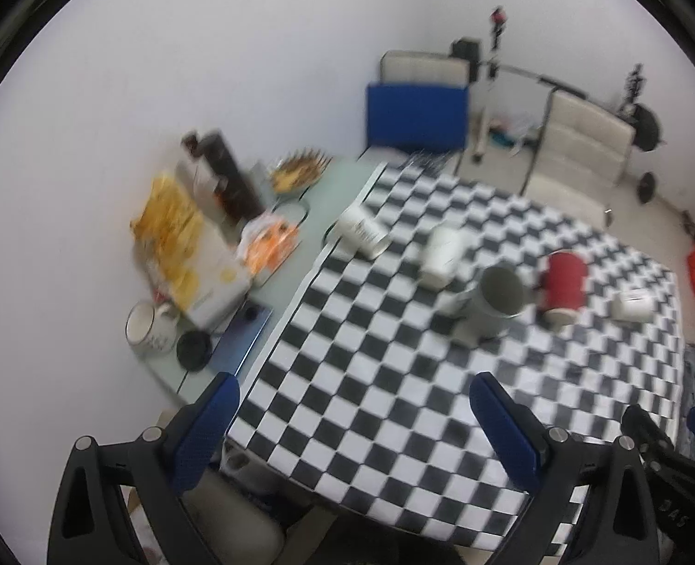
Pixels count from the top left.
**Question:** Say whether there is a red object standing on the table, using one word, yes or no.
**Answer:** Yes

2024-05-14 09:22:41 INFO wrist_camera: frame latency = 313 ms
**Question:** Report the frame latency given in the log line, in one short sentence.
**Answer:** The frame latency is 313 ms.

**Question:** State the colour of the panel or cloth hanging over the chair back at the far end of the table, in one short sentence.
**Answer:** It is blue.

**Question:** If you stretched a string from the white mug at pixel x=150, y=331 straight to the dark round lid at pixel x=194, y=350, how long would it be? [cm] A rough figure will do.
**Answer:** 11 cm

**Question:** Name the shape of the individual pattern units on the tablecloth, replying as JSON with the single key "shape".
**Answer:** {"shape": "square"}

